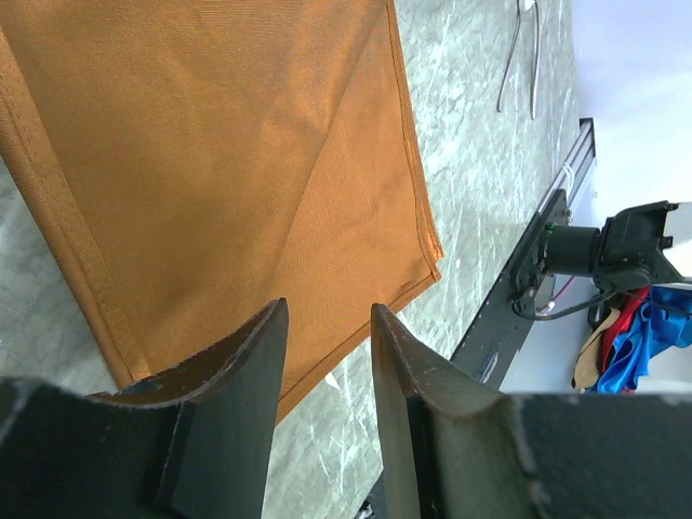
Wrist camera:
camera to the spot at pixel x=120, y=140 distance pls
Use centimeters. ~16.3 centimeters
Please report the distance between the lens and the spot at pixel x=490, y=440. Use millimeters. ~38 millimeters
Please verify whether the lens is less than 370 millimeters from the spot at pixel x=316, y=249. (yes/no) yes
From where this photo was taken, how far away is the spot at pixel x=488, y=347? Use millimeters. ~458 millimeters
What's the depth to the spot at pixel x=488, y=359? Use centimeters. ~45.9 centimeters
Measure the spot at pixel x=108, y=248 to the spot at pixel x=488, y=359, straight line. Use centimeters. ~40.2 centimeters
